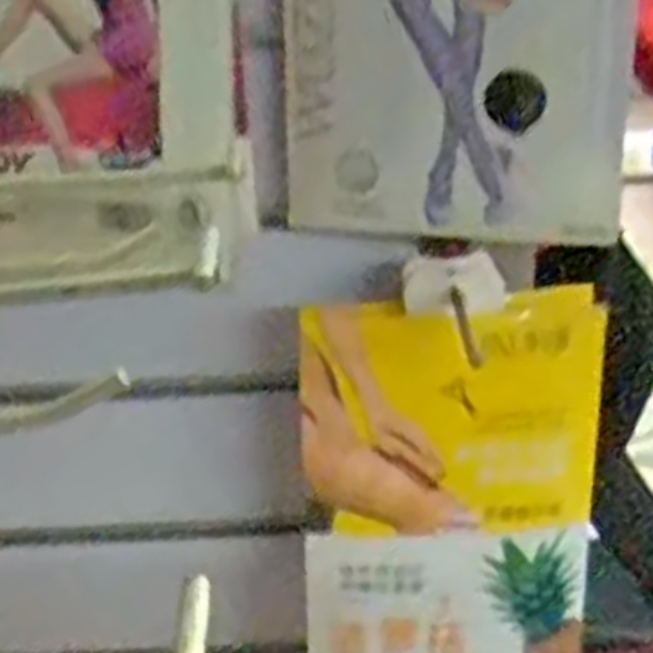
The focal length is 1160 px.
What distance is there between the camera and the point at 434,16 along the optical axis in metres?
0.557

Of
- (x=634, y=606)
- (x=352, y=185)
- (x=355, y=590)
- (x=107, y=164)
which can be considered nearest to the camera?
(x=107, y=164)

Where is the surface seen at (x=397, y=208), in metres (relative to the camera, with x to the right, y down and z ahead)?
(0.037, -0.062, 0.608)

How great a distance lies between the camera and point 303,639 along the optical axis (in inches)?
27.54

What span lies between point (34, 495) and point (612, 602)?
2.149 feet

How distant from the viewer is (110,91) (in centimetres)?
52.7

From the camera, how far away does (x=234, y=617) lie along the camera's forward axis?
0.741 metres

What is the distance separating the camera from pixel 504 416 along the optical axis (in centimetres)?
62.7

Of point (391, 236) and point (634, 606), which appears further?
point (634, 606)

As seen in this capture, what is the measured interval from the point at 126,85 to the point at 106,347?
0.702ft

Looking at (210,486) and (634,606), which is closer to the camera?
(210,486)

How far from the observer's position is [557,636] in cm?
69.3

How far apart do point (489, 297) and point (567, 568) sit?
0.582ft

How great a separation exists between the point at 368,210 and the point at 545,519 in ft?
0.663

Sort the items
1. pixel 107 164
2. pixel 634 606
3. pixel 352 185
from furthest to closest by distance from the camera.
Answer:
pixel 634 606 > pixel 352 185 > pixel 107 164

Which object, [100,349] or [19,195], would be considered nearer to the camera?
[19,195]

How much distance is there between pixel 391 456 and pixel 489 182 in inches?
6.31

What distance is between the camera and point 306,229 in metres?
0.625

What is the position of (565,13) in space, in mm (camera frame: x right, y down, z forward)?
(112, -146, 545)

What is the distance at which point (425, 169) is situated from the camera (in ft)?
1.945

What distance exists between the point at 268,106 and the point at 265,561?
28.7cm

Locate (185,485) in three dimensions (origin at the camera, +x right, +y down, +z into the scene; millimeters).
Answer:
(-88, 99, 715)

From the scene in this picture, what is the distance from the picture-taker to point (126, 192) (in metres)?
0.547
